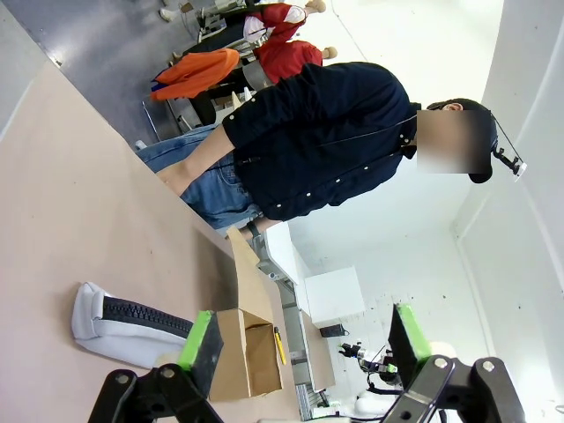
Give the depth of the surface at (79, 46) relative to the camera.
1.30 m
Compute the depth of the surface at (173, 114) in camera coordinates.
2.33 m
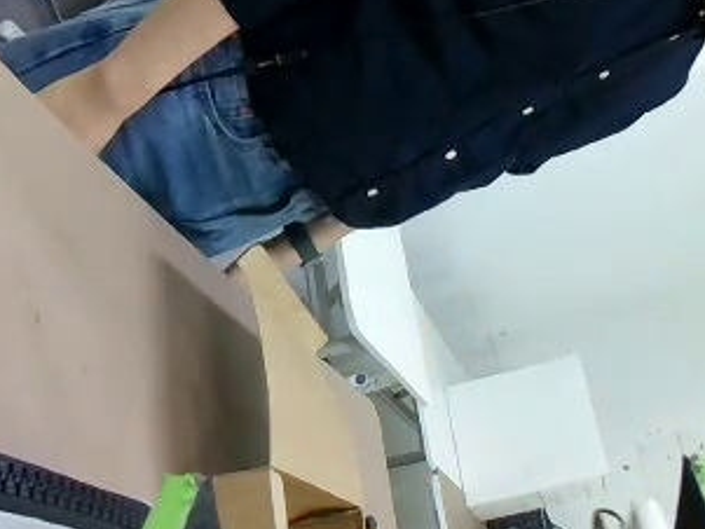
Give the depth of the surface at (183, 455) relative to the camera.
0.68 m
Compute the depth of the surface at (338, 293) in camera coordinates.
1.46 m
